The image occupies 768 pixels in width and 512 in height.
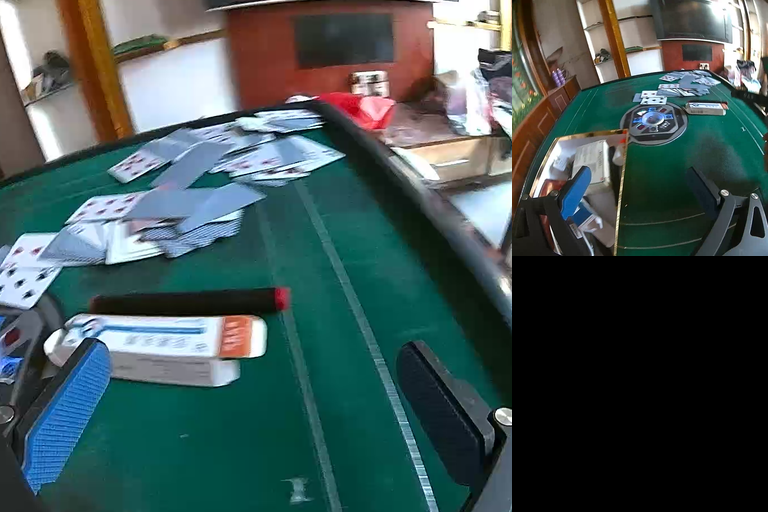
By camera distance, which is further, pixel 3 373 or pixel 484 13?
pixel 484 13

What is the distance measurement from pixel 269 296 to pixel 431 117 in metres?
1.627

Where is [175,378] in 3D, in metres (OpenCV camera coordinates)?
(-0.049, 0.075, 0.198)

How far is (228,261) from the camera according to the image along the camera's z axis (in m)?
0.277

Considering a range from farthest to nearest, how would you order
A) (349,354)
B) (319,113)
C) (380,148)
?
(319,113), (380,148), (349,354)

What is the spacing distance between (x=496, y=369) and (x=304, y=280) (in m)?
0.150

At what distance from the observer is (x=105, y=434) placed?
17.6cm

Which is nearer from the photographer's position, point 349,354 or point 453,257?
point 349,354

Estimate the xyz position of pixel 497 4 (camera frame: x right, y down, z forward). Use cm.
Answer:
(142.1, -143.6, 122.6)

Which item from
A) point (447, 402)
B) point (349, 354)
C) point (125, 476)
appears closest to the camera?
point (447, 402)

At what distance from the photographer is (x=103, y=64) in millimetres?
1176

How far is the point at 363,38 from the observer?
4.393ft

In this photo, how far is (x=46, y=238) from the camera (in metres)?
0.342

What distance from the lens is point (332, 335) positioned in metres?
0.211

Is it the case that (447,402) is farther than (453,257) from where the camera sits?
No

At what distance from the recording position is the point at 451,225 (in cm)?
25.2

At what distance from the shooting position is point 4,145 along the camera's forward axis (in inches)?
53.10

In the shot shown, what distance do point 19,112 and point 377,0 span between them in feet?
5.840

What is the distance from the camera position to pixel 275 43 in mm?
1311

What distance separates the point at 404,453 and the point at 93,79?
60.72 inches

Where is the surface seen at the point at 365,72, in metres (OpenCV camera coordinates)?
(0.537, -0.883, 1.444)

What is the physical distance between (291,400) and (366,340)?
60 millimetres

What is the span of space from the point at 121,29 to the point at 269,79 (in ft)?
2.314
